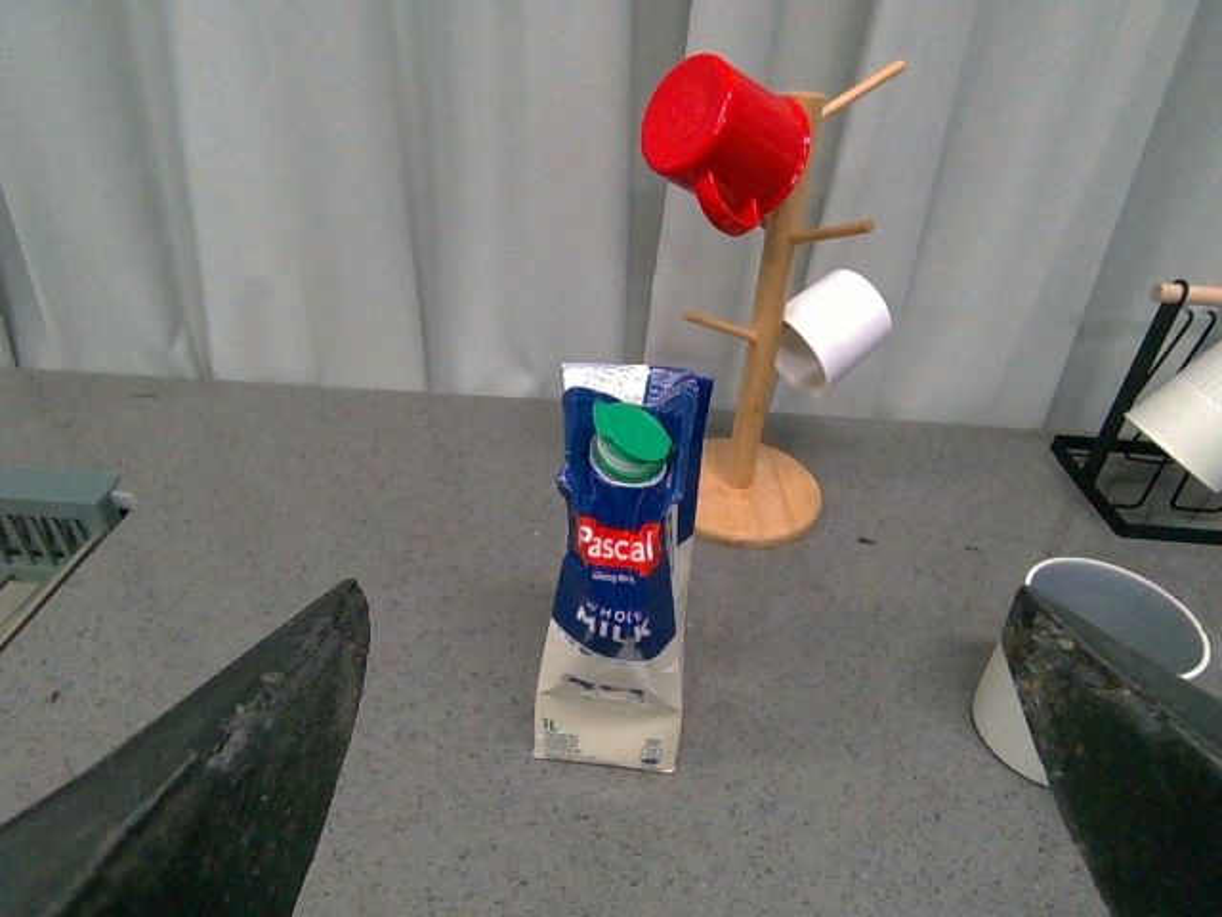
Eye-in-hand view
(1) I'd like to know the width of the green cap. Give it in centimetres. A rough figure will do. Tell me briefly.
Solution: The green cap measures 3 cm across.
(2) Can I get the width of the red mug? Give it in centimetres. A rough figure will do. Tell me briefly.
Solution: To grasp the red mug, the gripper must open about 9 cm.
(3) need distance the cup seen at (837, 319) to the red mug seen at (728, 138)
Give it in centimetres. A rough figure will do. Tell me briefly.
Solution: The cup seen at (837, 319) and the red mug seen at (728, 138) are 17 cm apart.
